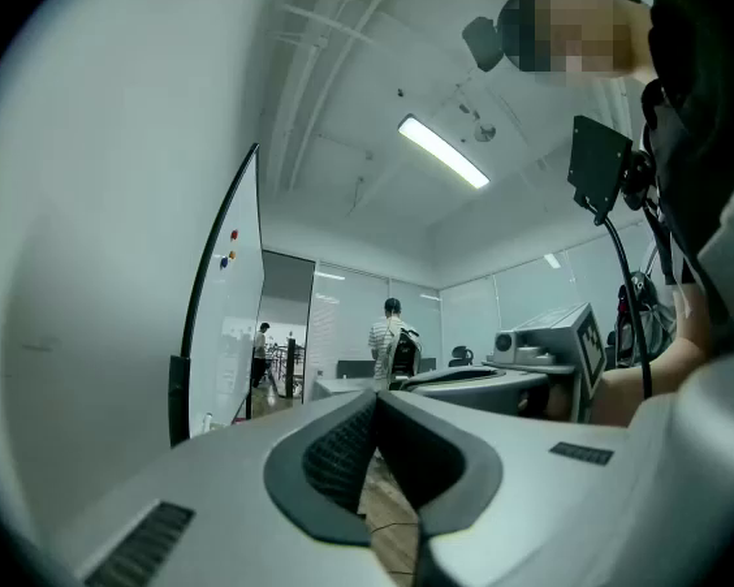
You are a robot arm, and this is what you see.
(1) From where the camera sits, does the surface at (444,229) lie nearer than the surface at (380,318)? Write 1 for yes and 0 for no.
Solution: 0
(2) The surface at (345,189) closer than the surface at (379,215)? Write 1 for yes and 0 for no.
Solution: 1
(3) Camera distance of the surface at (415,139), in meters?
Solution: 1.34 meters.
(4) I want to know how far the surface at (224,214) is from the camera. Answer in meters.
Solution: 0.35 meters.
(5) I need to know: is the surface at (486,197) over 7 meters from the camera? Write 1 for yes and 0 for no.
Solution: 0
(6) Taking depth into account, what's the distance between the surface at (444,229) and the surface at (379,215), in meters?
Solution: 1.38 meters.
